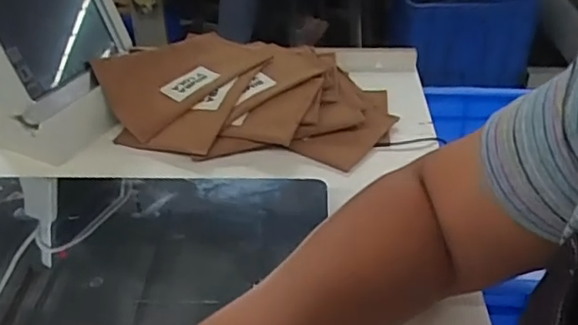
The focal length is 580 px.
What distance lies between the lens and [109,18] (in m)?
0.628

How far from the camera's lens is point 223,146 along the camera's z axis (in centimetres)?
57.7

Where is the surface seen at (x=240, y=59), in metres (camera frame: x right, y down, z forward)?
(-0.055, -0.118, 0.666)

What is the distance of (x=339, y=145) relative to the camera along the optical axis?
0.586 meters

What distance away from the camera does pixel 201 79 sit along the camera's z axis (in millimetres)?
646

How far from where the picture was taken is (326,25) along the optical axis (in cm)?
244.5

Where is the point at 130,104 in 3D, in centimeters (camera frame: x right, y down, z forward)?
(-16.6, -6.1, 61.1)

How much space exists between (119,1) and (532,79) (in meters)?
1.645

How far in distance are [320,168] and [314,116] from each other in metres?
0.066

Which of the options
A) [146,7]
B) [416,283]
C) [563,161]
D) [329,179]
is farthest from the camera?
[146,7]

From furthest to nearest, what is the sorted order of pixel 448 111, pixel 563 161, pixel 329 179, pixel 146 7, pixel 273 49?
pixel 146 7
pixel 448 111
pixel 273 49
pixel 329 179
pixel 563 161

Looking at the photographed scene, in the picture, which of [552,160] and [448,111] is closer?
[552,160]

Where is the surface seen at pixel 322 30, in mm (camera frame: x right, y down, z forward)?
(143, -565, 2488)

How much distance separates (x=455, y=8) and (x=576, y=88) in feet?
5.973

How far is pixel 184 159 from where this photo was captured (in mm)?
576

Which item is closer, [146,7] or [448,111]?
[448,111]

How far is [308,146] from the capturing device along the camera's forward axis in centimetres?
58.4

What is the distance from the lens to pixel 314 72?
2.152 feet

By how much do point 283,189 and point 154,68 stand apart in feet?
0.801

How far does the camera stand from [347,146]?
58.4cm

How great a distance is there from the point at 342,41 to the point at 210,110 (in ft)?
6.797

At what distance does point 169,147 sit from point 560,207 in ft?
1.284

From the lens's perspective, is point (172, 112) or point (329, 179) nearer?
point (329, 179)
